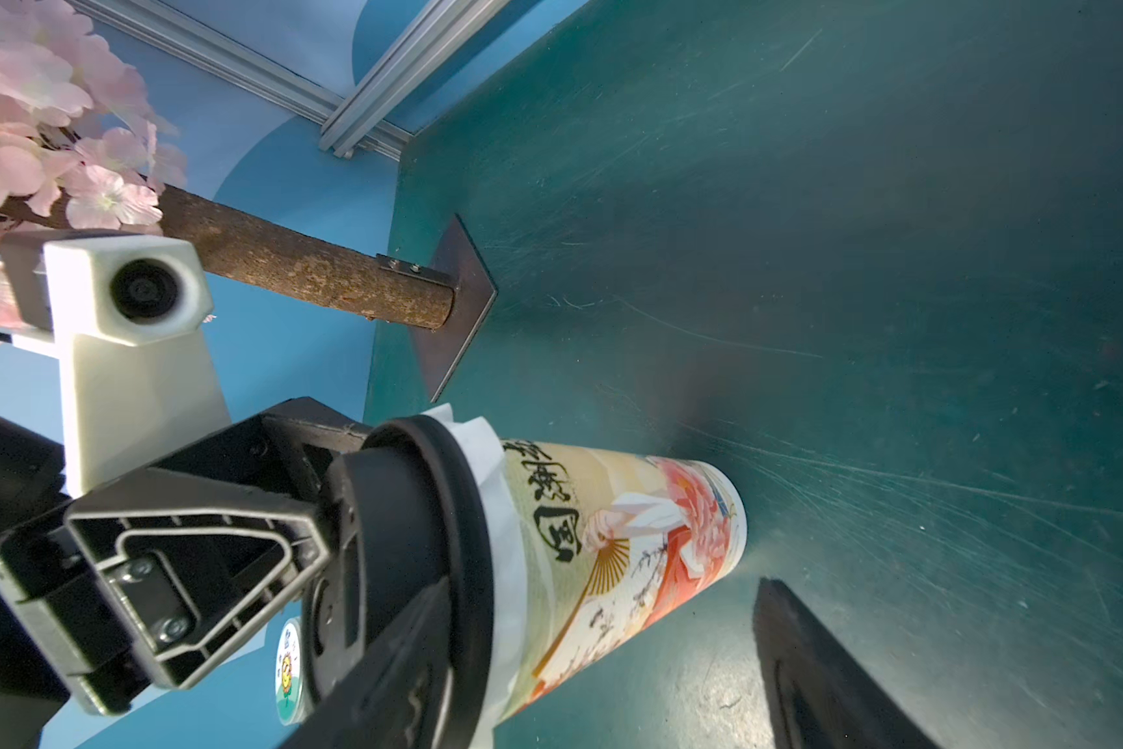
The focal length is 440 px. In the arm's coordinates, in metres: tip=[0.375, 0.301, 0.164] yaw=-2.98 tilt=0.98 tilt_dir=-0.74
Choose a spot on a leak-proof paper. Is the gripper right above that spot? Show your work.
Leak-proof paper: at (505, 540)
Where the gripper would land: (816, 553)
Offset right in the picture ≈ -0.026 m
Offset up in the picture ≈ 0.014 m
Picture right, in the arm's axes = (cos(yaw), sin(yaw)) = (cos(-2.98), sin(-2.98)) = (-0.987, -0.161)
Picture up, in the arm's axes = (-sin(yaw), cos(yaw)) = (0.161, -0.987)
Move = offset right × picture right + offset up × picture up = -0.026 × (-0.987, -0.161) + 0.014 × (0.161, -0.987) = (0.028, -0.010) m
New position = tip + move = (0.375, 0.301) + (0.028, -0.010) = (0.403, 0.291) m
Length of the move = √(0.028² + (-0.010)²) = 0.030 m
Lined up (within 0.02 m)? 0.030 ≥ 0.02, so no
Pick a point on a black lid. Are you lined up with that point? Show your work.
Black lid: at (401, 540)
Where the gripper would land: (816, 553)
Offset right in the picture ≈ -0.035 m
Offset up in the picture ≈ 0.015 m
Picture right, in the arm's axes = (cos(yaw), sin(yaw)) = (cos(-2.98), sin(-2.98)) = (-0.987, -0.161)
Picture up, in the arm's axes = (-sin(yaw), cos(yaw)) = (0.161, -0.987)
Move = offset right × picture right + offset up × picture up = -0.035 × (-0.987, -0.161) + 0.015 × (0.161, -0.987) = (0.037, -0.009) m
New position = tip + move = (0.375, 0.301) + (0.037, -0.009) = (0.412, 0.292) m
Length of the move = √(0.037² + (-0.009)²) = 0.038 m
Lined up (within 0.02 m)? 0.038 ≥ 0.02, so no
